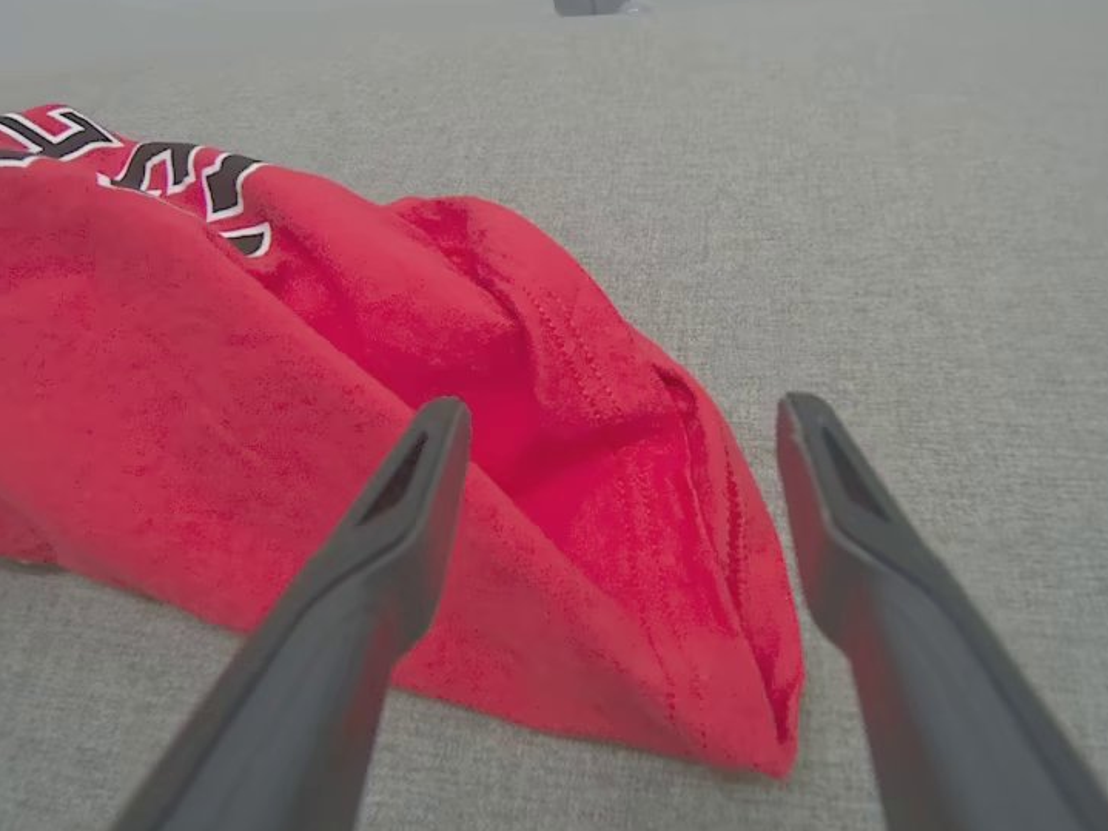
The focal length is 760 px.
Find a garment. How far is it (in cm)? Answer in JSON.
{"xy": [168, 353], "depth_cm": 16.8}
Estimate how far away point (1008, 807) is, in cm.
5.7
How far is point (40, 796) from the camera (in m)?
0.15
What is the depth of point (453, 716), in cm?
15.2
